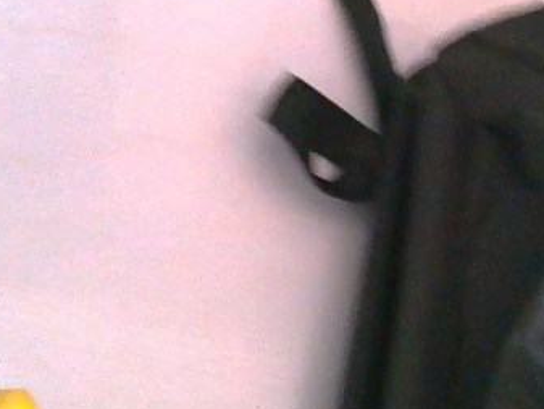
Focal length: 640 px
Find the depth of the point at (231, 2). 346 millimeters, roughly.
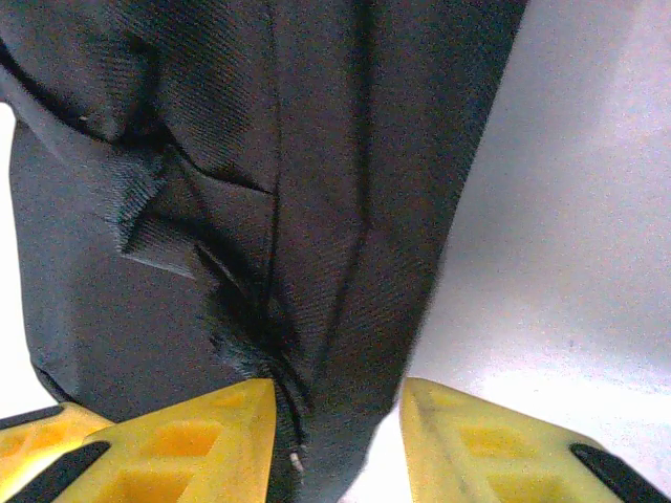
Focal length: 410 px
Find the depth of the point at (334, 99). 91 millimeters, roughly.
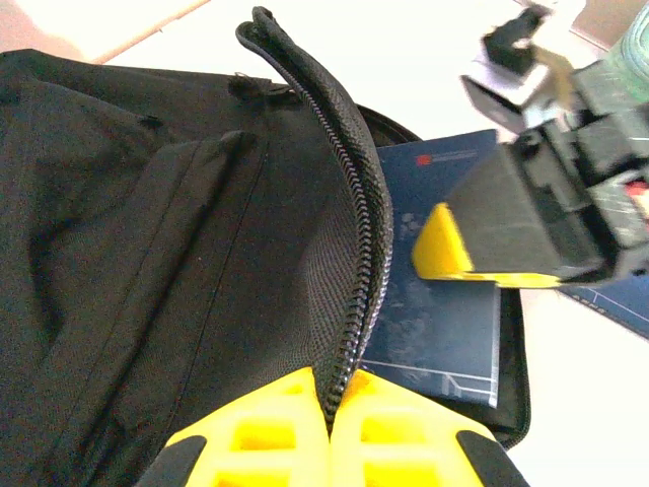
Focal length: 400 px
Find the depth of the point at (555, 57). 181 millimeters, roughly.
